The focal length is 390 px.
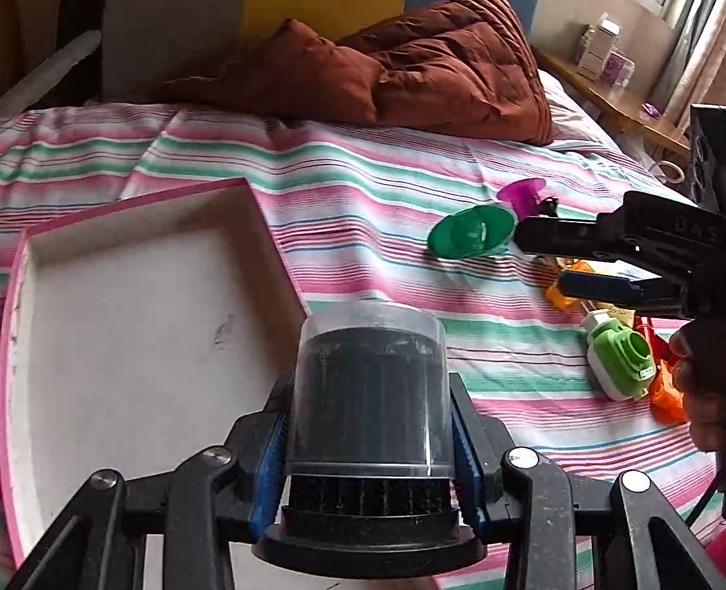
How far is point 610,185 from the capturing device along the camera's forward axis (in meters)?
0.50

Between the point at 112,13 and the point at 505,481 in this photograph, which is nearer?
the point at 505,481

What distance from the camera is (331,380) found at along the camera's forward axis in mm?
92

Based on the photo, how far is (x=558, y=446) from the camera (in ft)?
0.73

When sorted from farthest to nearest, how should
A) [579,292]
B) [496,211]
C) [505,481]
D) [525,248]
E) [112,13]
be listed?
[112,13] > [496,211] > [579,292] > [525,248] > [505,481]

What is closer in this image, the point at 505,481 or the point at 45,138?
the point at 505,481

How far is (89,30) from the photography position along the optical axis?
2.028ft

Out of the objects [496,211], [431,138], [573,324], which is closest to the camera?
[496,211]

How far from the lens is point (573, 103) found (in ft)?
2.35

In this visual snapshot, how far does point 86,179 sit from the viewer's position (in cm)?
28.7

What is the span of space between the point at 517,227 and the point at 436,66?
364 mm

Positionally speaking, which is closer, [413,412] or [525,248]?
[413,412]

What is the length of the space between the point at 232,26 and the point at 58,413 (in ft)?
2.93

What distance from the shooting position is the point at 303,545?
65 mm

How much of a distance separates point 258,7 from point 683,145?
4.227 ft

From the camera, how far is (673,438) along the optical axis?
0.785ft

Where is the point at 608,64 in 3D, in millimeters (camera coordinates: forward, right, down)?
(970, 847, -785)

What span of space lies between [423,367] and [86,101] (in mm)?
1110

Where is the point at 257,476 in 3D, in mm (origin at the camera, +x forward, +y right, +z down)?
(73, -22, 38)

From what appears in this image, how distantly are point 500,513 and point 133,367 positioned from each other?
0.21 meters

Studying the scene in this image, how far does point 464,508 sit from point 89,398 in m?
0.21

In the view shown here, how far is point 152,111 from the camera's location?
36.6cm

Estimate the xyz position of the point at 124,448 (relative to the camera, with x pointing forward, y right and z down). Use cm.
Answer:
(17.0, -12.8, 8.4)
